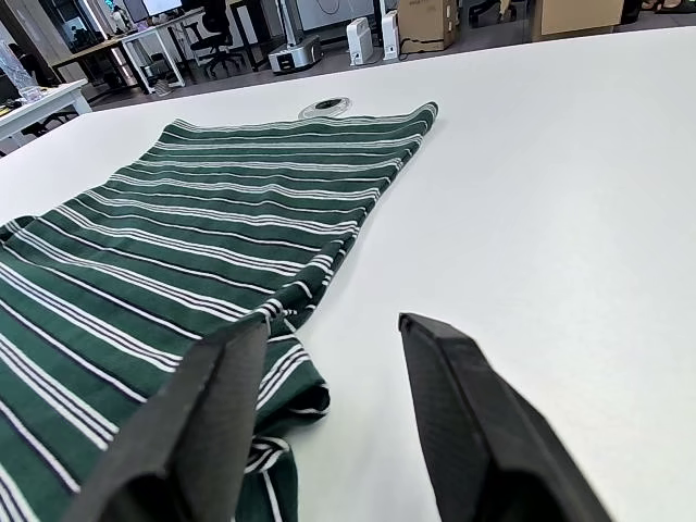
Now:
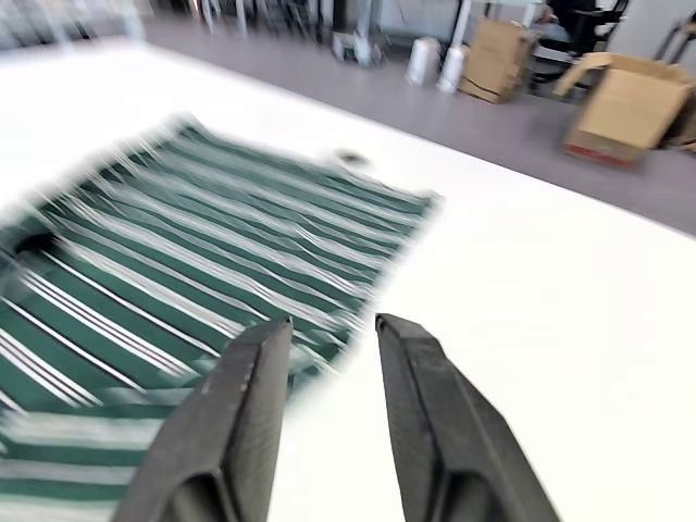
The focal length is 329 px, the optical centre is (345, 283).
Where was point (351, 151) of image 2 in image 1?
[326, 102]
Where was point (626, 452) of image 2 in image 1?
out of view
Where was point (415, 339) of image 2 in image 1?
on the gripper
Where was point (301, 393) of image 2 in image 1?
hidden
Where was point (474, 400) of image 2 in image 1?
on the gripper
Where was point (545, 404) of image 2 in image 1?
out of view
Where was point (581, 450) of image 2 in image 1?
out of view
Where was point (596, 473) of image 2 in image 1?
out of view
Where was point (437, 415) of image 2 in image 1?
on the gripper
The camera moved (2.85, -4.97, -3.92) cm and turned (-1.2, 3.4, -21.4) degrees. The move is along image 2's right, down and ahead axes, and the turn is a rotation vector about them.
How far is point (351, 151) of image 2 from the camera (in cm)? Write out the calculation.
Match in image 1: (326, 102)
Lens distortion: small
Corrected for the turn = (326, 102) rotated by (1.2, -3.4, 21.4) degrees = (376, 95)
Disparity in y = 95 - 151 = -56 px
Pixels from centre = 95 - 283 = -188 px
Depth = (focal length · move down - pixels from centre · move ahead) / disparity = (329 · (-4.97) - (-188) · (-3.92)) / (-56) = (-1635.13 - 736.96) / (-56) = -2372.09 / (-56) = 42.4 cm
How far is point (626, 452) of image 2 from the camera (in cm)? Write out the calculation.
Match in image 1: out of view, so can't triangulate
Depth ≈ 20.6 cm
